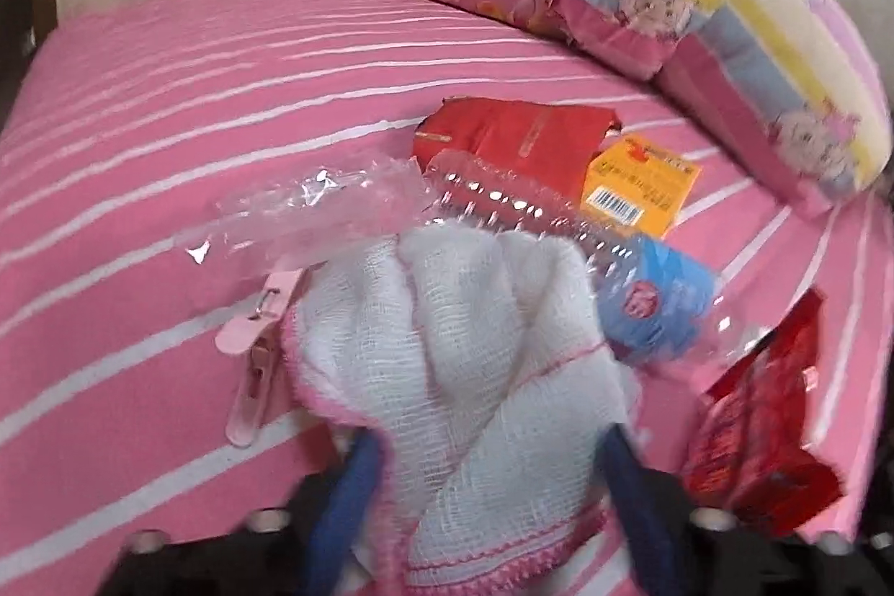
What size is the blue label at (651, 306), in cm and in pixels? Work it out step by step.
Actual span: about 5.6 cm
Opposite edges: (627, 349), (682, 253)
Span in pixels = sqrt((682 - 627)^2 + (349 - 253)^2) = 111 px
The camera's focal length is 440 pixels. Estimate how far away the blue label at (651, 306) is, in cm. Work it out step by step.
Distance from the camera = focal length * actual span / span in pixels = 440 * 5.6 / 111 = 22.2 cm
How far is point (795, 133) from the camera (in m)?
0.418
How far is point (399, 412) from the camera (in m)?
0.131
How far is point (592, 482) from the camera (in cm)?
11.5
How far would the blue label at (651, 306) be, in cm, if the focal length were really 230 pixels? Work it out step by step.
Distance from the camera = focal length * actual span / span in pixels = 230 * 5.6 / 111 = 11.6 cm
